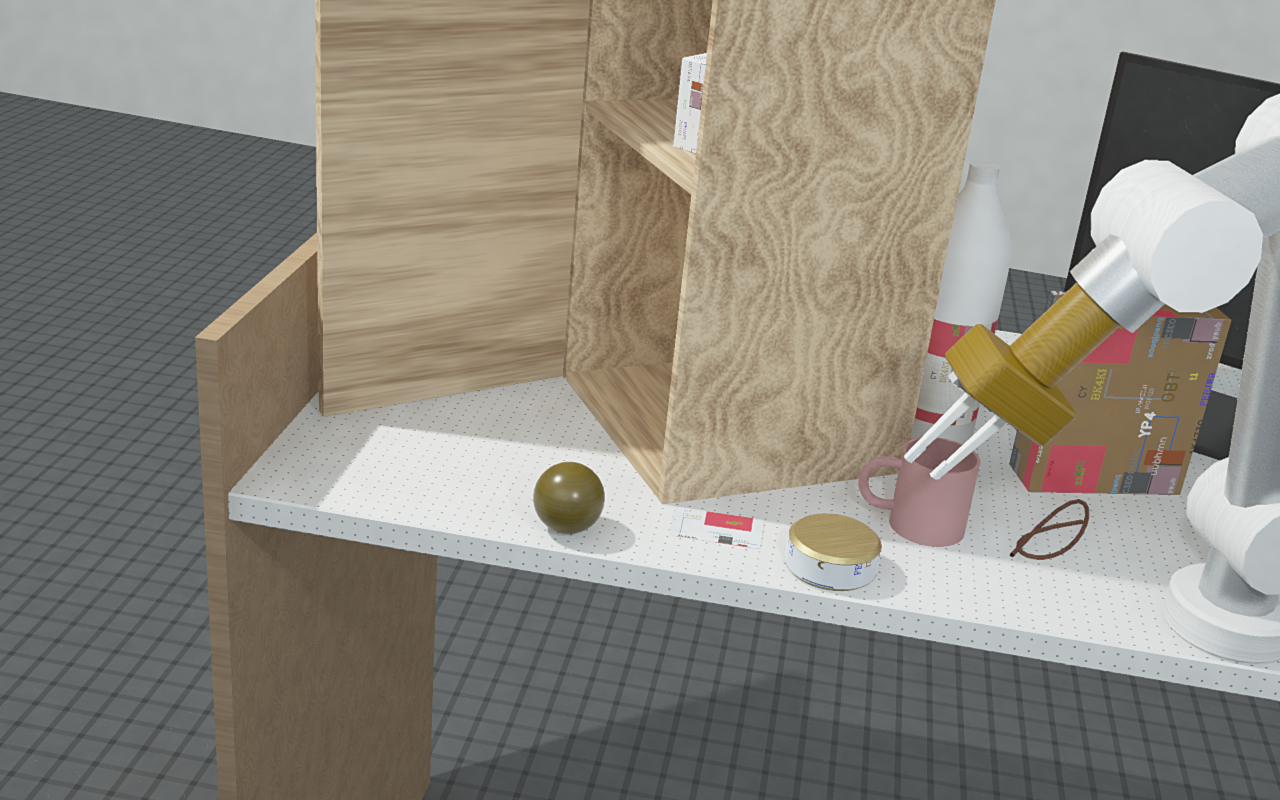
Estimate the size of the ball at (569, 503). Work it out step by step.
Physical size ≈ 6.5 cm
Endpoints: (569, 461), (569, 533)
Size in the image = 533 − 461 = 72 px
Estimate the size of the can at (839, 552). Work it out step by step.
Physical size ≈ 8.1 cm
Endpoints: (787, 543), (878, 560)
Size in the image = √((878 − 787)² + (560 − 543)²) = 93 px
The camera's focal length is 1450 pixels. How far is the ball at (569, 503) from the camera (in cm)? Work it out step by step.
Distance from the camera = focal length × physical size / size in the image = 1450 × 6.5 / 72 = 130.9 cm
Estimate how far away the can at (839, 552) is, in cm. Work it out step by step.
Distance from the camera = focal length × physical size / size in the image = 1450 × 8.1 / 93 = 126.3 cm
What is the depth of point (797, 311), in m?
1.364
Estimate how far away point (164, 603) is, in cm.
277.7
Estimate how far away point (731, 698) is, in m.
2.670
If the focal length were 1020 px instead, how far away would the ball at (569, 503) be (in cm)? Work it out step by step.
Distance from the camera = focal length × physical size / size in the image = 1020 × 6.5 / 72 = 92.1 cm
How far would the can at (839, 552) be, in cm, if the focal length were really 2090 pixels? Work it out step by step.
Distance from the camera = focal length × physical size / size in the image = 2090 × 8.1 / 93 = 182.0 cm
